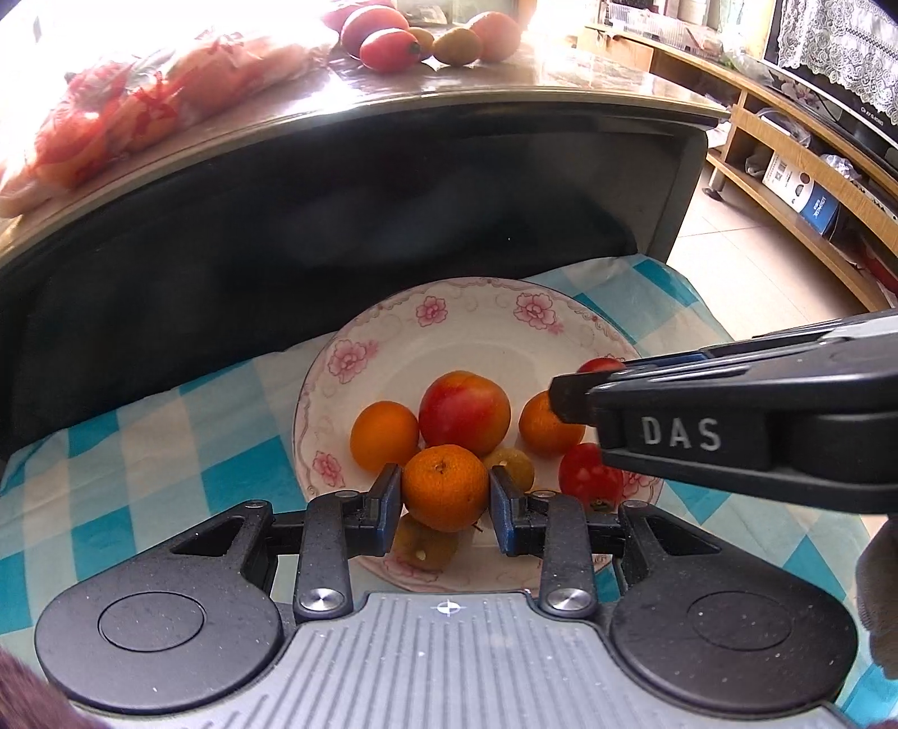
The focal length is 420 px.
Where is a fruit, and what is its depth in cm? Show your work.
Position in the image: (466, 411)
Edge pixels: (421, 402), (509, 421)
Size in pixels = sqrt((509 - 421)**2 + (421 - 402)**2) = 90 px
Physical size ~ 4.2 cm
Distance = focal length * physical size / size in pixels = 420 * 4.2 / 90 = 19.6 cm
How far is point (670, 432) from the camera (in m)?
0.080
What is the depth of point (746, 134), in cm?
77.7
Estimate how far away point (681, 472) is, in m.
0.079
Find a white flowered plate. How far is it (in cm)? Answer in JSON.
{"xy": [519, 335], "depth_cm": 24.7}
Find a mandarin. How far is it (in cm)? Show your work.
Position in the image: (385, 429)
Edge pixels: (350, 436), (418, 436)
Size in pixels = 418 - 350 = 68 px
Physical size ~ 3.2 cm
Distance = focal length * physical size / size in pixels = 420 * 3.2 / 68 = 19.8 cm
